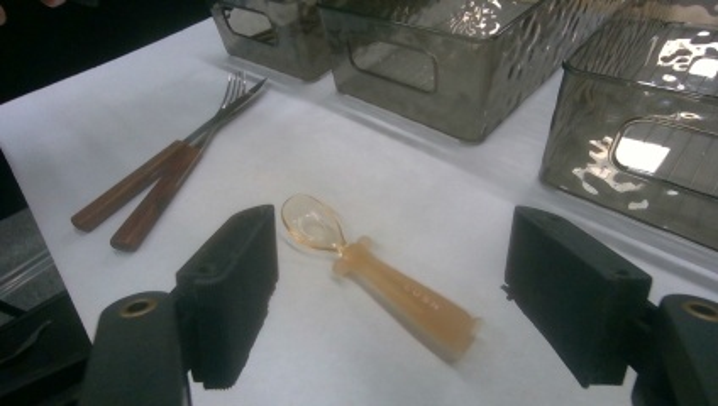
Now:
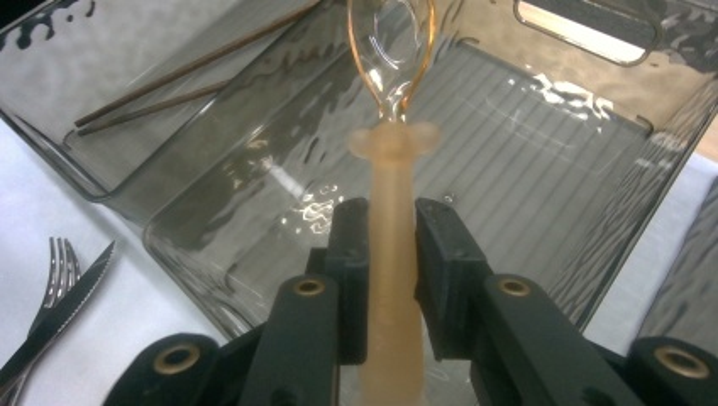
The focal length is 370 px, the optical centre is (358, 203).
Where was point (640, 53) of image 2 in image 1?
out of view
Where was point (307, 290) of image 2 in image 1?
on the gripper
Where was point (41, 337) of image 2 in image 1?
[222, 116]
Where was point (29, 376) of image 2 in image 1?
[215, 133]
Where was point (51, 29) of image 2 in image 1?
out of view
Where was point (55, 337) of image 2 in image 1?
[230, 118]
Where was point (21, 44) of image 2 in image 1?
out of view
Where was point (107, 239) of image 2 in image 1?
[258, 84]
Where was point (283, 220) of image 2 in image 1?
hidden
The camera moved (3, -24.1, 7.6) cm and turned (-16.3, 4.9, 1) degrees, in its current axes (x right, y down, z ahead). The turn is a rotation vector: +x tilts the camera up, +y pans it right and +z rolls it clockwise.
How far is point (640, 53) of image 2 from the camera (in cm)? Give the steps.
In image 1: out of view, so can't triangulate
Estimated depth ≈ 21.5 cm
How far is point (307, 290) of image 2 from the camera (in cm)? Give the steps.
In image 1: it moves with the camera, so can't triangulate
Estimated depth ≈ 6.8 cm
